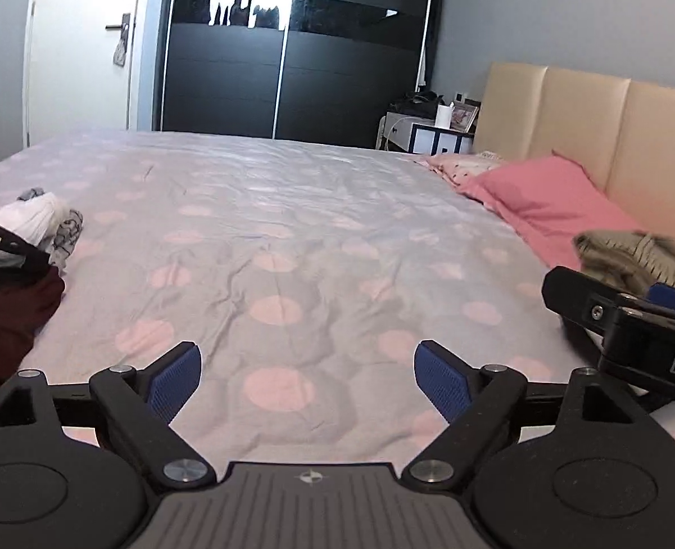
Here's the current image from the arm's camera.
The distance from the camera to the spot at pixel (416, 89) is 2494 millimeters.
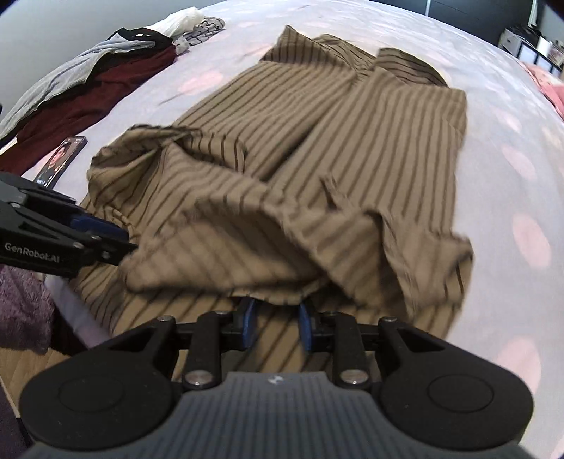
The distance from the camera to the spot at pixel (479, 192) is 227 millimeters.
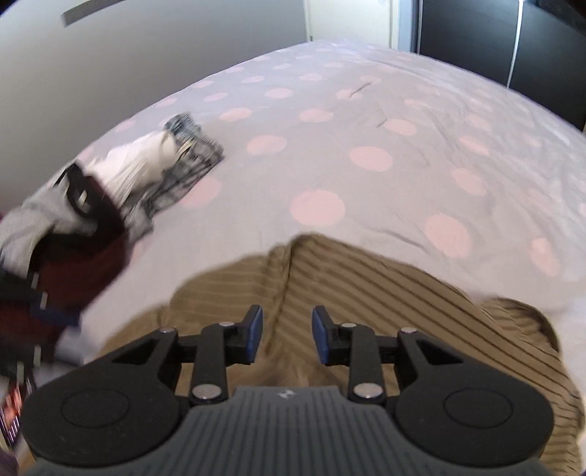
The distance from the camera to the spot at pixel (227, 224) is 349 millimeters.
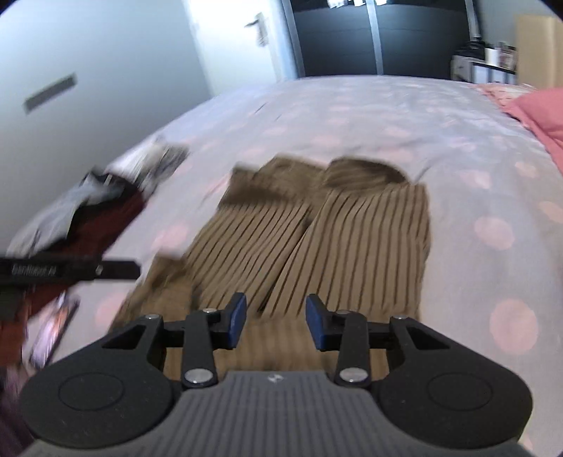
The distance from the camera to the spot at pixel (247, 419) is 43 millimeters.
